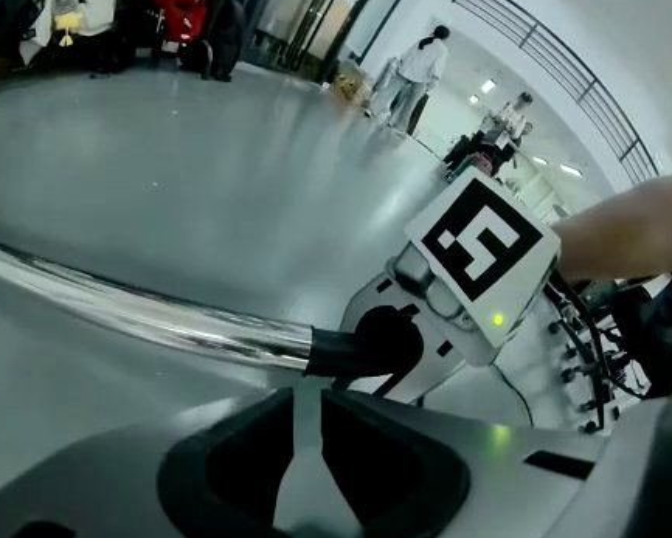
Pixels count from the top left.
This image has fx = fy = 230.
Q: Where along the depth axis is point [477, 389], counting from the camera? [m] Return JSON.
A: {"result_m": 0.421}
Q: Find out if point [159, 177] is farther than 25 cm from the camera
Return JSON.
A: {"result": true}
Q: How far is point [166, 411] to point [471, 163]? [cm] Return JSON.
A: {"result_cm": 278.7}
